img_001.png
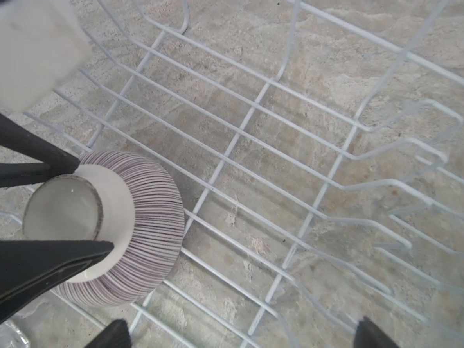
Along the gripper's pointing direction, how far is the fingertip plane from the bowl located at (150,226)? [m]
0.09m.

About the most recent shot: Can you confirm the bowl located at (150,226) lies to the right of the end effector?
No.

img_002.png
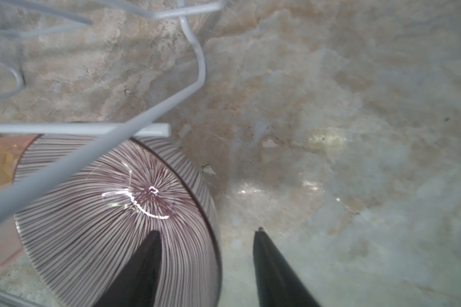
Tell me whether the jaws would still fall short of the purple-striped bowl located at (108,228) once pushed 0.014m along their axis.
Yes.

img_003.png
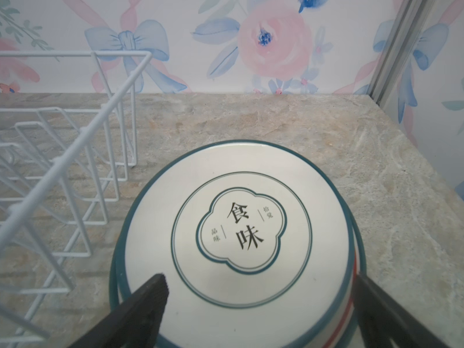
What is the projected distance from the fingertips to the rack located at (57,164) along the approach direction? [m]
0.02m.

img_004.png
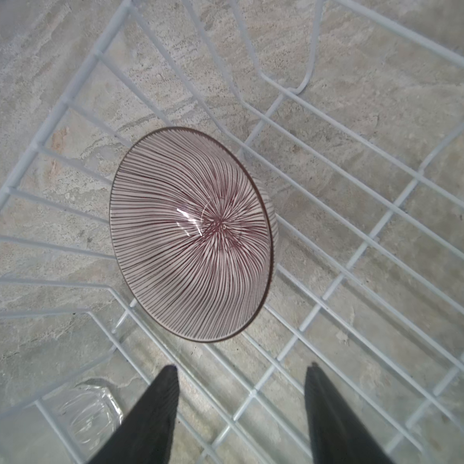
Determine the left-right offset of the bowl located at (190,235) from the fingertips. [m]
0.03m to the left.

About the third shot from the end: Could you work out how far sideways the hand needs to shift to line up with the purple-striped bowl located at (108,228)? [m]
0.06m to the left.

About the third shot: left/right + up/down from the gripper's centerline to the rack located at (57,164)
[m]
0.09m to the left; 0.05m up.

